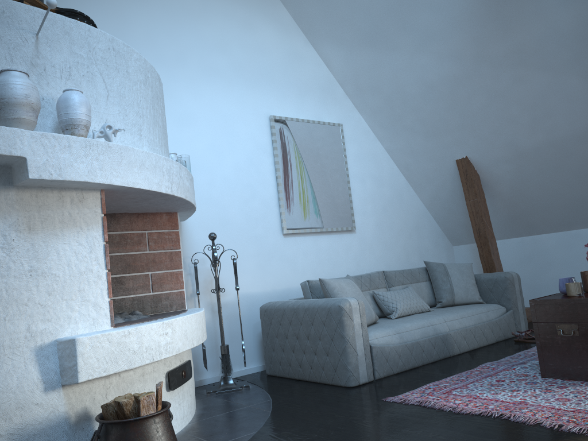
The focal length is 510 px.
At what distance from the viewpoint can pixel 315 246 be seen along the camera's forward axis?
5.18 m

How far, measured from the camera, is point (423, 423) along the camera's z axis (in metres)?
2.58

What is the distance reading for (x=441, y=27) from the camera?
4.64 metres

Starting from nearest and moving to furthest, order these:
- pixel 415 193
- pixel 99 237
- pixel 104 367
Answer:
1. pixel 104 367
2. pixel 99 237
3. pixel 415 193

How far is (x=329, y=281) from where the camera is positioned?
4.06 meters

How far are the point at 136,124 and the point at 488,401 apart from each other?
2.57m

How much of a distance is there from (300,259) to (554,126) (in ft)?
8.79

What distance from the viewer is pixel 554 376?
315cm

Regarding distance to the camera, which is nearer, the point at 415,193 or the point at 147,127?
the point at 147,127

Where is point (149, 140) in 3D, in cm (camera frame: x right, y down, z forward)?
(-90, -49, 316)

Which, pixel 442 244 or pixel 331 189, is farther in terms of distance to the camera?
pixel 442 244

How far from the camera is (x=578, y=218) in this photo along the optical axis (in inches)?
207

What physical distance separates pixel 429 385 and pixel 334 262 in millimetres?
2143

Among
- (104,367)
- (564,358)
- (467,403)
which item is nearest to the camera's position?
(104,367)

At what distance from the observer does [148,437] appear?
2.14m

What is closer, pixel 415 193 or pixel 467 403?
pixel 467 403

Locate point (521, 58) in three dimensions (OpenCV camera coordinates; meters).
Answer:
(1.99, -1.41, 4.44)

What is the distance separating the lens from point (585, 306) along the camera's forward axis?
3001mm

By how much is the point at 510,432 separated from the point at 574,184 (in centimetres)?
348

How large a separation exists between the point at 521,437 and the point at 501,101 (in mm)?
3459

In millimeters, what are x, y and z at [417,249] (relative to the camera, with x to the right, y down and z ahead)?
(1483, 349, 6130)

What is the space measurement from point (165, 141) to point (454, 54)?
2.87 metres

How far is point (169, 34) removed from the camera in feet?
14.9
